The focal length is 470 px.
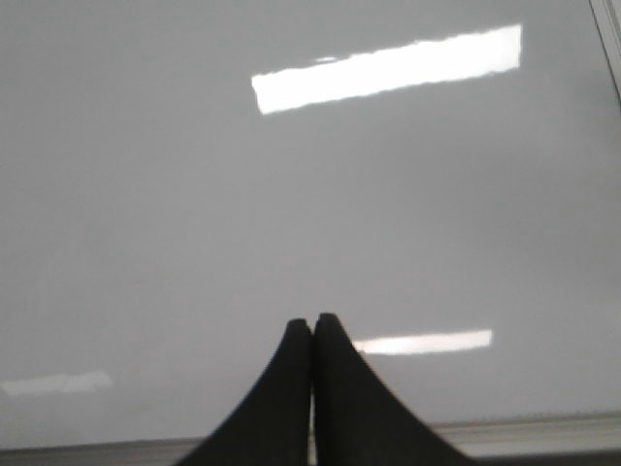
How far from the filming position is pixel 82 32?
0.34m

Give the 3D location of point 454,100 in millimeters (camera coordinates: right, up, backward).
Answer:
(87, 76, -296)

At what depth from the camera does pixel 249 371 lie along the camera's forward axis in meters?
0.27

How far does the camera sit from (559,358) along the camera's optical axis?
0.26 m

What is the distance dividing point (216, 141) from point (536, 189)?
198 mm

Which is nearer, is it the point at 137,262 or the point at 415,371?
the point at 415,371

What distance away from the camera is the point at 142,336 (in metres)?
0.29

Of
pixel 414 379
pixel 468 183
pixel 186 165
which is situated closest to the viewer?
pixel 414 379

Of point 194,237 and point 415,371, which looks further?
point 194,237

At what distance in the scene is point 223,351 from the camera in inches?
10.95

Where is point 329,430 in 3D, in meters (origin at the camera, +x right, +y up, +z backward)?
(0.002, -0.033, -0.075)

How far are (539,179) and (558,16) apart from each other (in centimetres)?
10.8

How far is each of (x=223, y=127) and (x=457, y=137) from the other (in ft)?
0.49

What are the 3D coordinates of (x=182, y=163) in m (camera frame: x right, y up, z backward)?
(-0.085, 0.039, -0.309)

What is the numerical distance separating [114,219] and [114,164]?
3.8cm

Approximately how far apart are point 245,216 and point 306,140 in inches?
2.45

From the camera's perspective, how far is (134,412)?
0.28m

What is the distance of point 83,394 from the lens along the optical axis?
0.928 feet

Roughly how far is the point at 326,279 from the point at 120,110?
181 mm

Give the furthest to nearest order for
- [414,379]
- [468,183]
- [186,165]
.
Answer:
[186,165] → [468,183] → [414,379]

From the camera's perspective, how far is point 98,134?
32.1 cm

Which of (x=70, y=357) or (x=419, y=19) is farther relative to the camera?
(x=419, y=19)

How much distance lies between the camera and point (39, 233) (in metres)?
0.31
